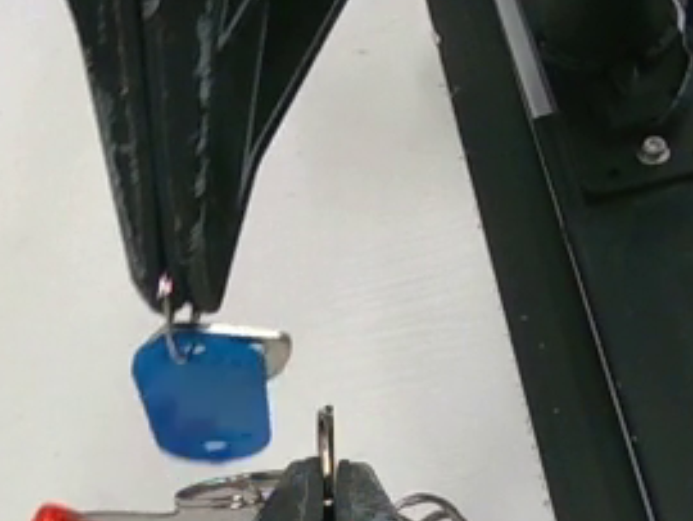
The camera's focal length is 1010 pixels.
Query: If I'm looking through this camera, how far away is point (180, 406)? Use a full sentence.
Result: The image puts point (180, 406) at a depth of 0.161 m.
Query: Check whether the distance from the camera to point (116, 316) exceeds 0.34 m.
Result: yes
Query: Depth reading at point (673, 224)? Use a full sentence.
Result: Point (673, 224) sits 0.451 m from the camera.
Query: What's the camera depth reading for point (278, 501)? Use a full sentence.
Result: The z-distance from the camera to point (278, 501) is 0.124 m.
